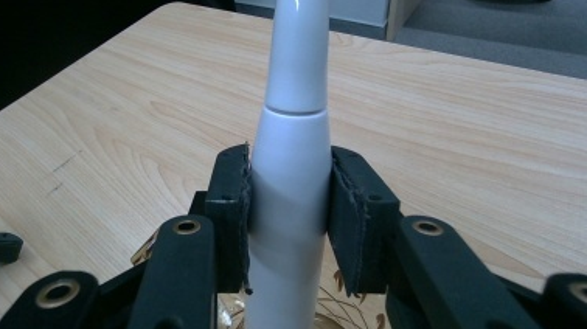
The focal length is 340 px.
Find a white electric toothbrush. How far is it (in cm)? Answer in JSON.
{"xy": [291, 155], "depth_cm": 8.5}
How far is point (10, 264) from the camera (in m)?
0.234
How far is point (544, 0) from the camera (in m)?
1.329
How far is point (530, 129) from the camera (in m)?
0.241
